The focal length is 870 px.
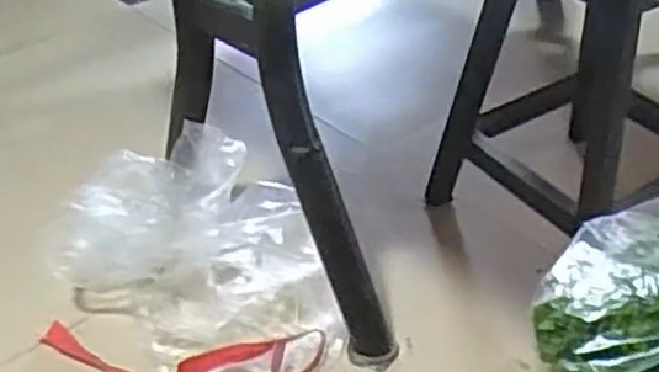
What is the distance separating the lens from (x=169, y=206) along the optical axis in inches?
41.55

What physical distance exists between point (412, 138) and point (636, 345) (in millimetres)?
640

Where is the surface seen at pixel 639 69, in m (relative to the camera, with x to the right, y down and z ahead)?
(0.521, -0.195, 1.458)

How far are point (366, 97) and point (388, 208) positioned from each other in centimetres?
28.9

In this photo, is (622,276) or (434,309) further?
(434,309)

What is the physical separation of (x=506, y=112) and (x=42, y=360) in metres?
0.66

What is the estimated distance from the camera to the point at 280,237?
1.04 m

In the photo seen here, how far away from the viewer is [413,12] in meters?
1.69

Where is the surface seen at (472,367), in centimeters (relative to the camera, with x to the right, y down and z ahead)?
(16.9, 21.5, 102.5)

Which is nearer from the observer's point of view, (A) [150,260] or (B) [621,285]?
(B) [621,285]

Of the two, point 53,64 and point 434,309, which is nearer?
point 434,309

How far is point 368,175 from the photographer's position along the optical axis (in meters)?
1.26

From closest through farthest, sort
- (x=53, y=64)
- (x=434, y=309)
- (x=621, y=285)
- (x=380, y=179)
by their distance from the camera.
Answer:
(x=621, y=285) < (x=434, y=309) < (x=380, y=179) < (x=53, y=64)

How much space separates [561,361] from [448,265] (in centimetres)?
37.8

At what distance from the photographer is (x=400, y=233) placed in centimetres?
118.2

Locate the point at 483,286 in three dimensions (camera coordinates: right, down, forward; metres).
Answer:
(0.201, 0.131, 1.129)

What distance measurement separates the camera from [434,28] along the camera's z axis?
5.518 ft

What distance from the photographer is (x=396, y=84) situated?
4.902 feet

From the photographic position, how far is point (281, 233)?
3.403 feet

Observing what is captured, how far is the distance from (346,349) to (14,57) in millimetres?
801

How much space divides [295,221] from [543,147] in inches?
19.08

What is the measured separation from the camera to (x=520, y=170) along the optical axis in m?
1.11

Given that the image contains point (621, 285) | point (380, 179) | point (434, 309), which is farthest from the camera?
point (380, 179)
